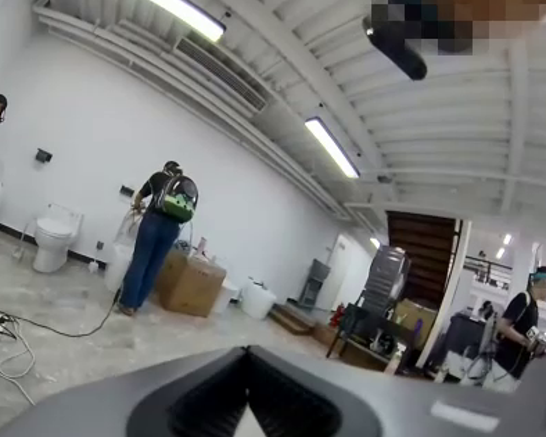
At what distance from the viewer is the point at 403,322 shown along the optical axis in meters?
2.430

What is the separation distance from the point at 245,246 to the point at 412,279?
349.4cm

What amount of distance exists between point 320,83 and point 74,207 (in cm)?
296.3

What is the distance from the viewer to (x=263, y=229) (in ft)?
11.778

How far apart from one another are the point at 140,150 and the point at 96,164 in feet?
1.865

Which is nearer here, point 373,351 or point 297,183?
point 373,351

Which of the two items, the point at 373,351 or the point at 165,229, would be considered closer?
the point at 165,229

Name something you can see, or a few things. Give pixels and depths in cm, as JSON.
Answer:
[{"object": "toilet", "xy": [54, 235], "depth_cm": 119.6}, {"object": "person", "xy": [157, 243], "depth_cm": 157.0}]

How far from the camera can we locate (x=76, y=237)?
5.923ft

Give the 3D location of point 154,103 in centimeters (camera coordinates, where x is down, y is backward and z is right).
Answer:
(-155.0, -229.8, -147.3)

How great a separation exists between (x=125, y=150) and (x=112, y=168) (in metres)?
0.271

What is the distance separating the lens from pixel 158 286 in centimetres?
217.2

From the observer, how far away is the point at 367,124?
2.350 m

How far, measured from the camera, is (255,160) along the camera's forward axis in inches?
132.53

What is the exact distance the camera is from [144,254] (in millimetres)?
1501

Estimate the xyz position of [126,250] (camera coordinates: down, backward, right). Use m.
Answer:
(0.310, -1.872, -1.561)

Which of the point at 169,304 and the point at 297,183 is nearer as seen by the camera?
the point at 169,304

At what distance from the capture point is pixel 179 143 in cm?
256.7
